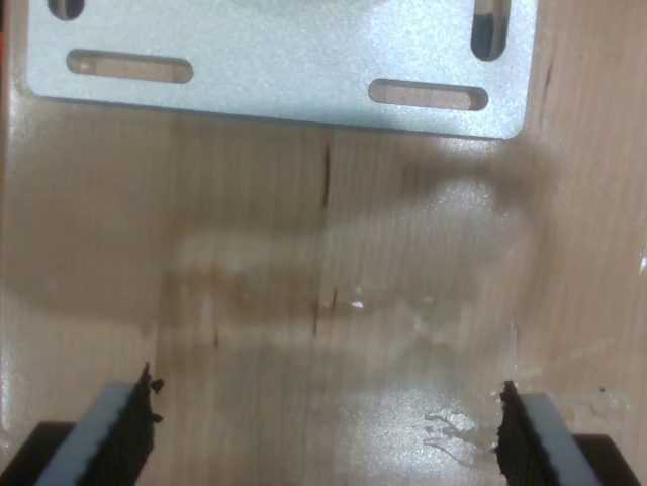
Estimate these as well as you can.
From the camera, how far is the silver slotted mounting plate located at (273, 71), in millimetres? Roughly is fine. 159 mm
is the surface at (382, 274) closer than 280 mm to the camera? yes
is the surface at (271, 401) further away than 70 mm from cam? yes
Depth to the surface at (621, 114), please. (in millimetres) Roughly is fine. 169 mm
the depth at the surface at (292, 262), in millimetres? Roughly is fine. 171 mm
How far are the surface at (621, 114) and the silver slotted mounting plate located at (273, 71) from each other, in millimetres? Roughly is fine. 95 mm
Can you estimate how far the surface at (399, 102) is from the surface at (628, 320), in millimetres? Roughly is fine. 91 mm
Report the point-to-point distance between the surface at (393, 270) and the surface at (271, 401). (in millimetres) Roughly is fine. 51 mm
